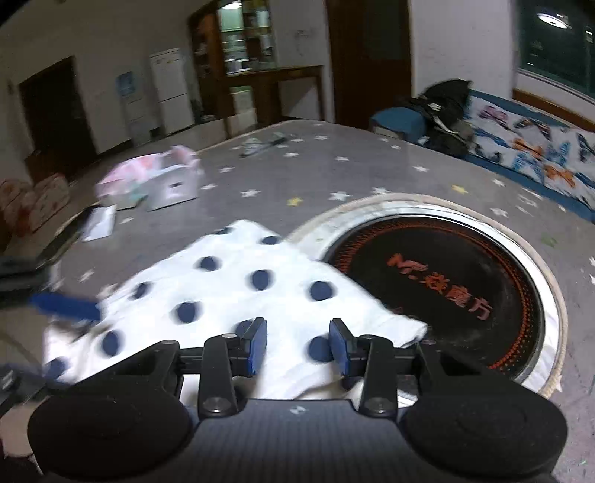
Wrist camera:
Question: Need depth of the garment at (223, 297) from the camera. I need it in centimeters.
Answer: The camera is 20.0 centimeters from the garment at (223, 297).

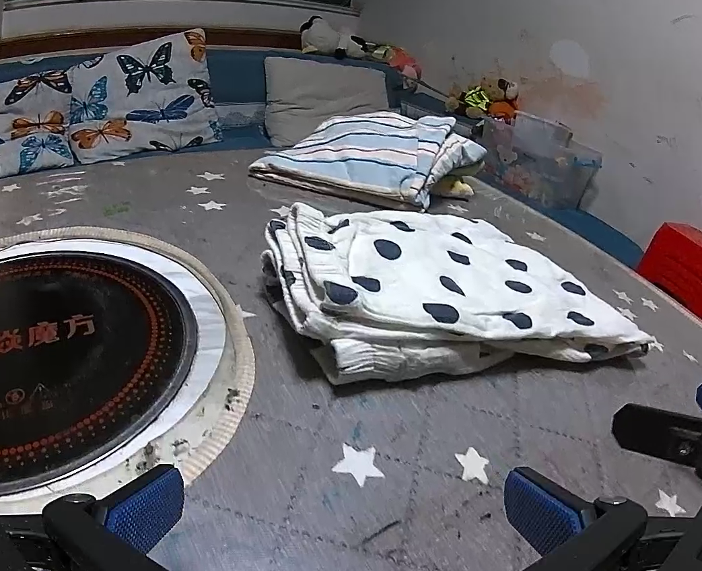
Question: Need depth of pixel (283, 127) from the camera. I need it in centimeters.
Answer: The camera is 204.5 centimeters from pixel (283, 127).

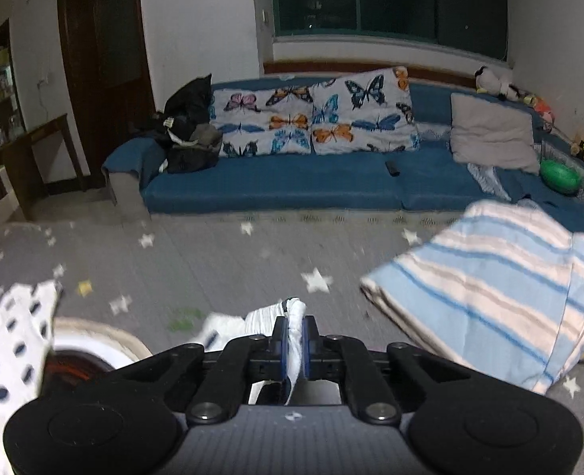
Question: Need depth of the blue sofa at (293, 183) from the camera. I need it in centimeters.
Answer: The camera is 122.2 centimeters from the blue sofa at (293, 183).

